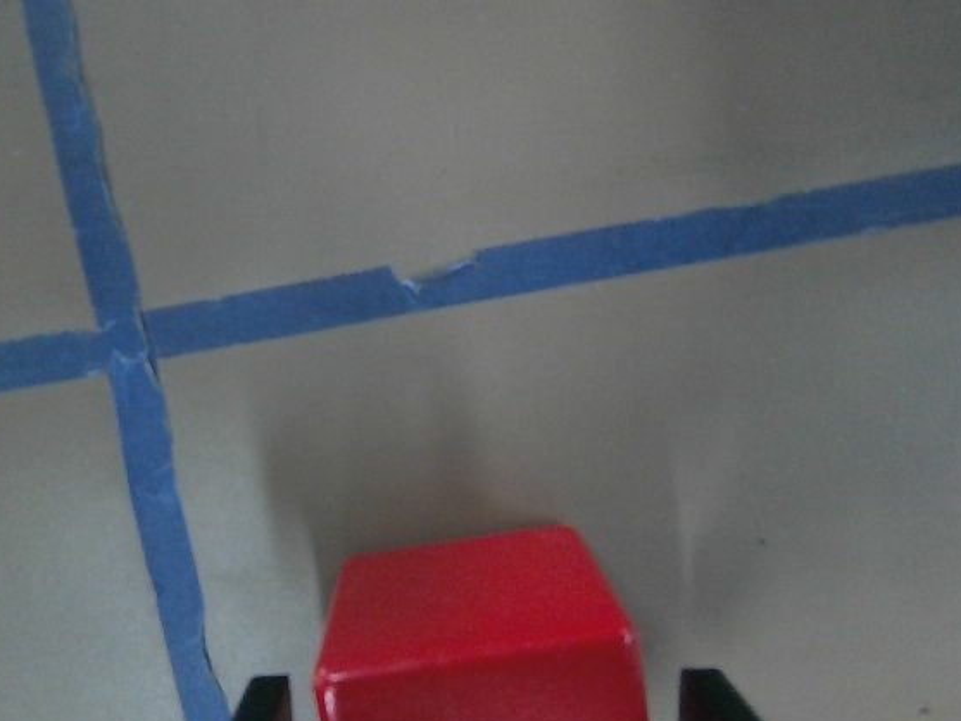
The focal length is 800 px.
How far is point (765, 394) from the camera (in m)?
0.161
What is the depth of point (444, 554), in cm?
16.0
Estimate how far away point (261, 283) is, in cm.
15.7
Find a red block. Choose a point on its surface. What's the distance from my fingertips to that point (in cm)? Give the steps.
Where the fingertips would meet: pixel (481, 702), depth ≈ 16.0 cm
Red block: pixel (482, 694), depth ≈ 12.0 cm
Ahead = object depth - fingertip depth = 12.0 - 16.0 = -4.0 cm
Right of the fingertips ≈ -0.3 cm
Down from the fingertips ≈ -1.6 cm
Straight-line distance = sqrt(ahead^2 + right^2 + down^2) = sqrt((-4.0)^2 + (-0.3)^2 + (-1.6)^2) = 4.3 cm
